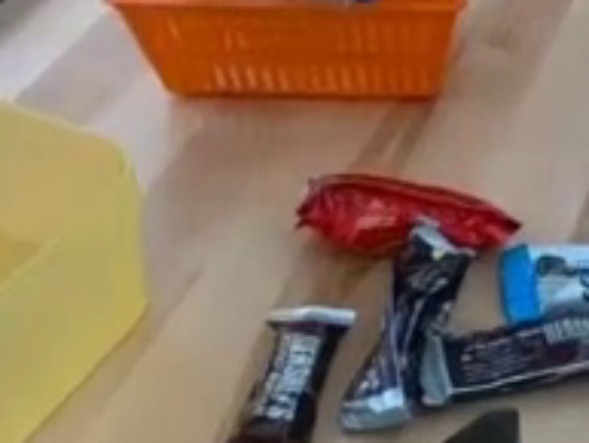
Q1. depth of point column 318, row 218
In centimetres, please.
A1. 39.5 centimetres

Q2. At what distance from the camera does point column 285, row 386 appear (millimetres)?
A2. 345 millimetres

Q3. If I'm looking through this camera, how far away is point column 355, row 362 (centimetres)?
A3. 36.3 centimetres

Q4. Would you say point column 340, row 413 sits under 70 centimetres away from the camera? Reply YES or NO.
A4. YES

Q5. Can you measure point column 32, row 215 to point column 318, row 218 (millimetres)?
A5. 107 millimetres

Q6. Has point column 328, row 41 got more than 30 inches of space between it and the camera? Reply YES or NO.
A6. NO

